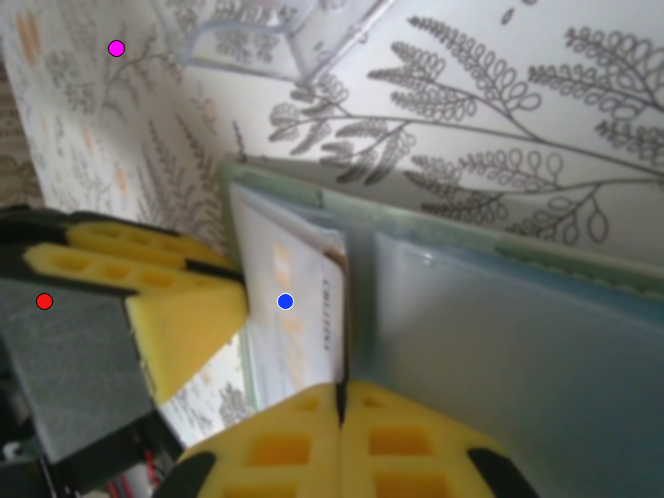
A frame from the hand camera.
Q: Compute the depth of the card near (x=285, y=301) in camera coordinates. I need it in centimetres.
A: ~11.9 centimetres.
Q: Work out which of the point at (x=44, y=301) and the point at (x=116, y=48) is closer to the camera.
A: The point at (x=44, y=301).
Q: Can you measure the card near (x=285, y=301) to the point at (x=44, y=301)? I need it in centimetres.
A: ~6.2 centimetres.
